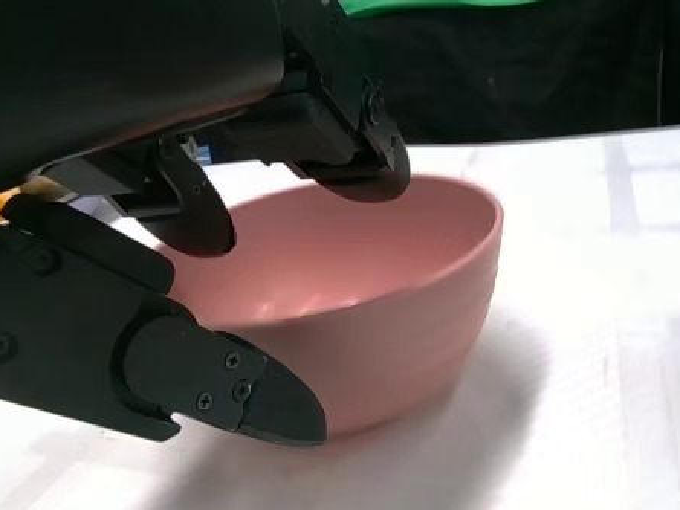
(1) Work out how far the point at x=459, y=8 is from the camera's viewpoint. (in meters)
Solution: Maybe 0.79 meters.
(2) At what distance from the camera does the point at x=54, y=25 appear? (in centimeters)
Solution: The depth is 6 centimeters.
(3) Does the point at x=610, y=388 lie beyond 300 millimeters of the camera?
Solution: no
